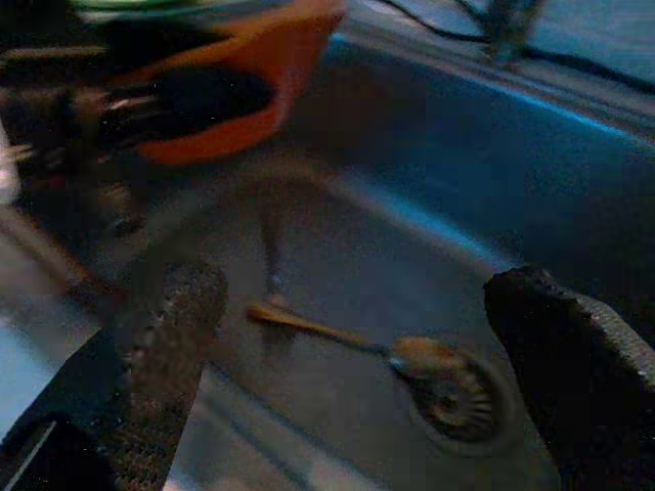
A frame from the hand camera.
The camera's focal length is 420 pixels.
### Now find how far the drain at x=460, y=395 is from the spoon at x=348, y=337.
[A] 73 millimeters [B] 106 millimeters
B

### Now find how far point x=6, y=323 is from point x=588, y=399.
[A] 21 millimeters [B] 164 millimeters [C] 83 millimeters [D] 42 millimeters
B

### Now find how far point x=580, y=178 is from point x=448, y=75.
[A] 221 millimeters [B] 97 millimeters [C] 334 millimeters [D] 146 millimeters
D

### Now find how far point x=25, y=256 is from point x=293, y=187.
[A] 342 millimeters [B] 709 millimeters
A

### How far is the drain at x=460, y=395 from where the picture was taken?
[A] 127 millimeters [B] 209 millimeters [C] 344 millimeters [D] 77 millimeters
C

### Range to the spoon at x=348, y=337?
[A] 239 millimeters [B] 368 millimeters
B

